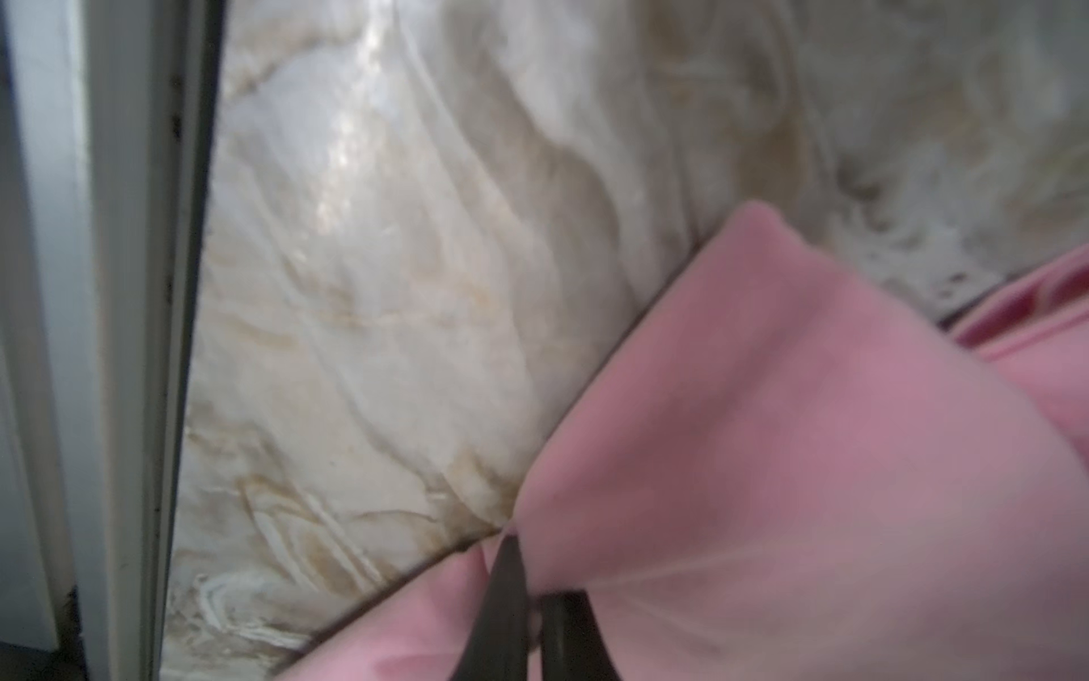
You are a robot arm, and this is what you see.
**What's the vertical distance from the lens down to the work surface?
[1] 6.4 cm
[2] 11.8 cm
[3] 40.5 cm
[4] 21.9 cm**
1

